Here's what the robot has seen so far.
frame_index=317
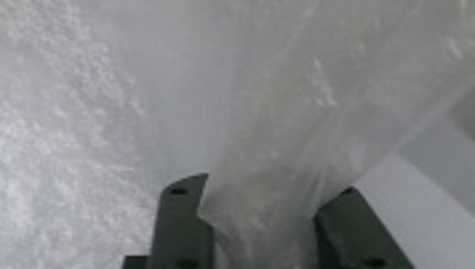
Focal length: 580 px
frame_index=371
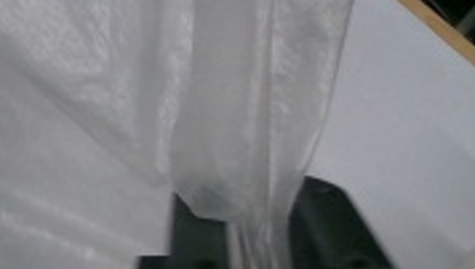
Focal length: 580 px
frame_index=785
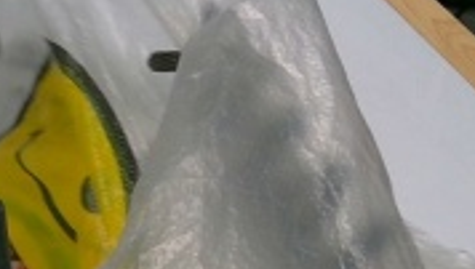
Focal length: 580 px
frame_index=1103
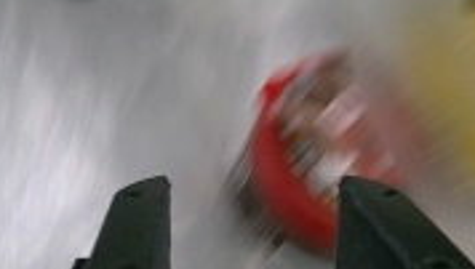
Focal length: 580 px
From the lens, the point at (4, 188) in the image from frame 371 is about 17.5 centimetres away.
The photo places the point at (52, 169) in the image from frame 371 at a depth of 18.6 centimetres.
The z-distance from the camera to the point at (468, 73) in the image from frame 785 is 39.7 centimetres.
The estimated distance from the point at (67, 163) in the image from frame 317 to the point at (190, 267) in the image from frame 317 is 5.5 centimetres.
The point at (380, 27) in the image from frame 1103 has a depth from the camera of 33.5 centimetres.
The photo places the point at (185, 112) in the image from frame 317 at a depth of 12.3 centimetres.
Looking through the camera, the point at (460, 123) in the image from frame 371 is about 31.5 centimetres away.
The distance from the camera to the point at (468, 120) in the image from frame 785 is 35.4 centimetres.
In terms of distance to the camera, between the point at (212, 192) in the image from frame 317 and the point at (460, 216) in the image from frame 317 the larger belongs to the point at (460, 216) in the image from frame 317.
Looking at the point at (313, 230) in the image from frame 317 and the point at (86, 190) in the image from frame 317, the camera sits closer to the point at (313, 230) in the image from frame 317.
